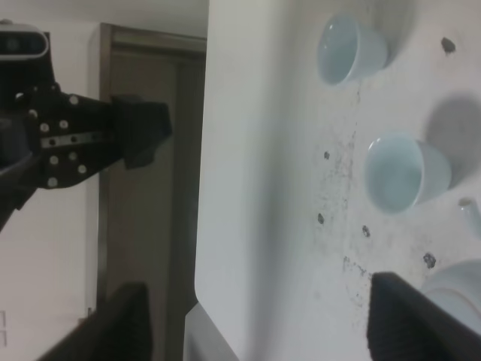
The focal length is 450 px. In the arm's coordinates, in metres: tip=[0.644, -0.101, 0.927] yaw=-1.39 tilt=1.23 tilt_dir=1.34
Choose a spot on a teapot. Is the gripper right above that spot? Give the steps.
Teapot: pixel (460, 292)
Where the gripper would land: right of the picture
Error right in the picture ≈ -0.046 m
Error up in the picture ≈ -0.019 m
Picture right, in the arm's axes = (cos(yaw), sin(yaw)) = (cos(-1.39), sin(-1.39)) = (0.180, -0.984)
Picture up, in the arm's axes = (-sin(yaw), cos(yaw)) = (0.984, 0.180)
Move = error right × picture right + error up × picture up = -0.046 × (0.180, -0.984) + (-0.019) × (0.984, 0.180) = (-0.027, 0.042) m
New position = tip + move = (0.644, -0.101) + (-0.027, 0.042) = (0.617, -0.059) m
Distance to move = √((-0.027)² + 0.042²) = 0.050 m
Lined up (within 0.02 m)? 0.050 ≥ 0.02, so no
